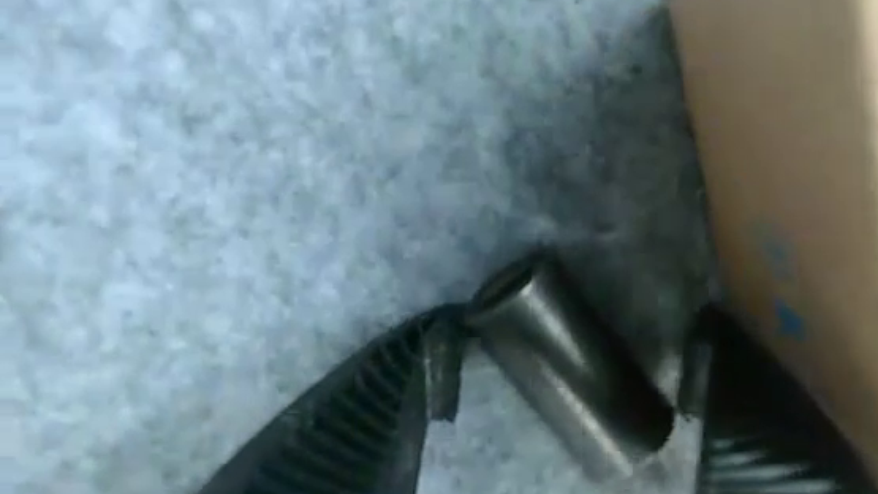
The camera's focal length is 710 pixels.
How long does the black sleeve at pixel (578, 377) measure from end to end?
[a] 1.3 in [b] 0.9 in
a

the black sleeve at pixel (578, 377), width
0.6 in

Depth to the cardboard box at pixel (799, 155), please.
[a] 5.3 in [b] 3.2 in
b

